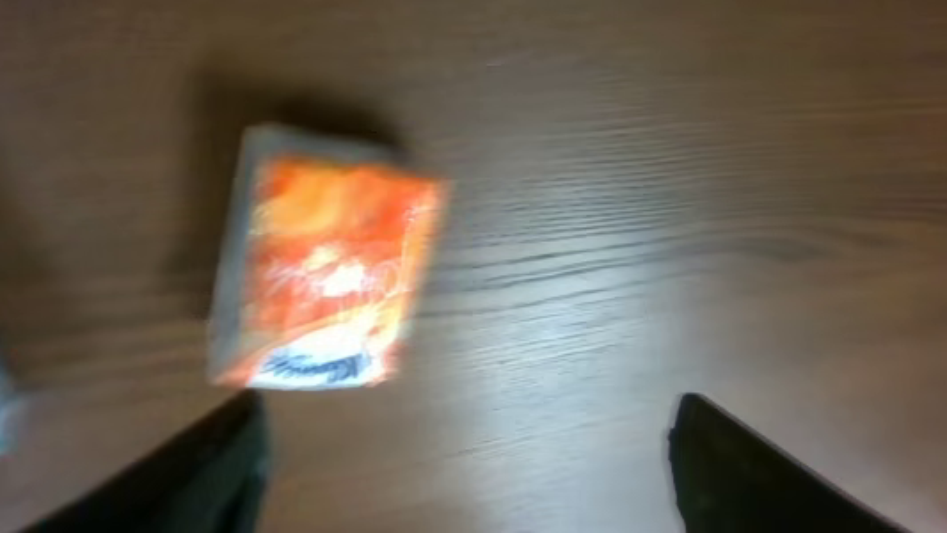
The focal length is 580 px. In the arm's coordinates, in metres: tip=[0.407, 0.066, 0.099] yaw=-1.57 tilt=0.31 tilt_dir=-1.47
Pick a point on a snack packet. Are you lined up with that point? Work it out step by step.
Snack packet: at (333, 221)
Where the gripper would land: (385, 234)
Offset right in the picture ≈ -0.014 m
Offset up in the picture ≈ 0.006 m
Picture right, in the arm's axes = (cos(yaw), sin(yaw)) = (cos(-1.57), sin(-1.57)) = (0.001, -1.000)
Picture up, in the arm's axes = (-sin(yaw), cos(yaw)) = (1.000, 0.001)
Move = offset right × picture right + offset up × picture up = -0.014 × (0.001, -1.000) + 0.006 × (1.000, 0.001) = (0.006, 0.014) m
Goal = tip + move = (0.407, 0.066) + (0.006, 0.014) = (0.413, 0.080) m
Length of the move = √(0.006² + 0.014²) = 0.015 m
Lined up (within 0.02 m)? 0.015 < 0.02, so yes
